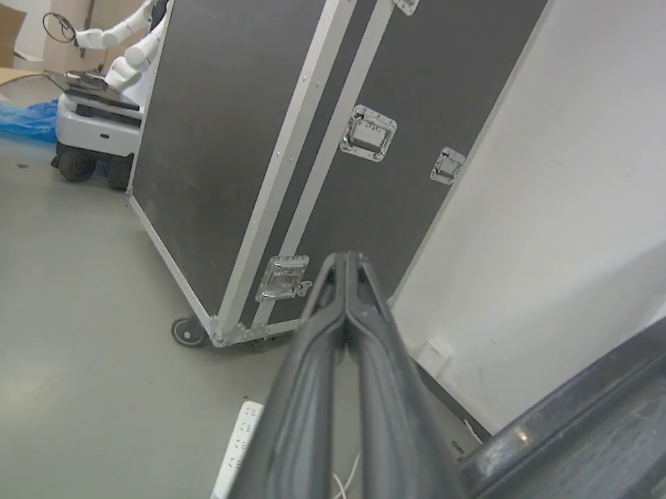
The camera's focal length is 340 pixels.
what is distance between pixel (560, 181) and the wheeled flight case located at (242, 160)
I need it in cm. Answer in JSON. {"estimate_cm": 96.4}
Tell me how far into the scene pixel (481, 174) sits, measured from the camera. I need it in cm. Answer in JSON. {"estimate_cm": 121.8}
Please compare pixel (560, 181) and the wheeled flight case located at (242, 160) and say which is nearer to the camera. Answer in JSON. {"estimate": "wheeled flight case located at (242, 160)"}
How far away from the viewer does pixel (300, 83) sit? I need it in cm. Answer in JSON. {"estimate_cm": 68.9}
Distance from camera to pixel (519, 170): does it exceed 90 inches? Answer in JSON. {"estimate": false}
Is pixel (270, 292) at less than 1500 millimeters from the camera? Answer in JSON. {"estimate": true}
